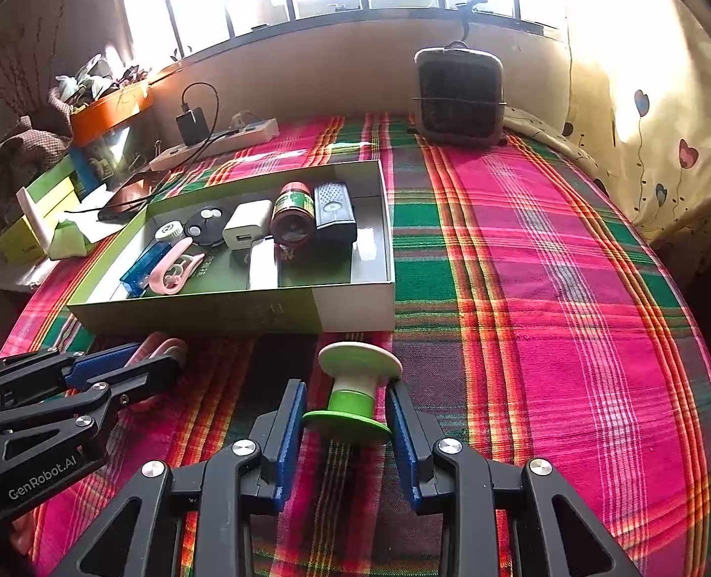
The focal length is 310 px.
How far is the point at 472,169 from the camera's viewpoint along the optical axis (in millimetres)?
295

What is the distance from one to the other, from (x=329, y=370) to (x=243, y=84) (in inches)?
25.14

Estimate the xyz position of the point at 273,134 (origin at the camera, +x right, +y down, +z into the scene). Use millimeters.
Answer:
(-136, -265, 462)

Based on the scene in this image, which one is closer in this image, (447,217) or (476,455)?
(476,455)

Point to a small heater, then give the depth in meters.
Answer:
(459, 98), 0.304 meters

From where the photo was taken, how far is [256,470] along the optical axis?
0.067 meters

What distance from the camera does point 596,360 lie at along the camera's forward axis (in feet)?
0.417

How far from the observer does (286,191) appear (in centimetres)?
22.0

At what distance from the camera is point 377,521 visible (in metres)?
0.093

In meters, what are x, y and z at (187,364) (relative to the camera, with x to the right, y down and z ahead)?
(-0.097, 0.043, 0.155)

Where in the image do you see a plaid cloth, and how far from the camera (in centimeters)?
[569,302], 15.8 centimeters

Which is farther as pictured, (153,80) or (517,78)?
(153,80)

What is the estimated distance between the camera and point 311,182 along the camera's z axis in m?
0.246

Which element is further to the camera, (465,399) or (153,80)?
(153,80)

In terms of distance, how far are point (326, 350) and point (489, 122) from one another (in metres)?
0.352

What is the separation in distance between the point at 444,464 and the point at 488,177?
0.952 feet

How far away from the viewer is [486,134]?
0.323m

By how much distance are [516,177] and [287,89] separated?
466 mm

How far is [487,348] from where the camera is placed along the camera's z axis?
0.471 ft
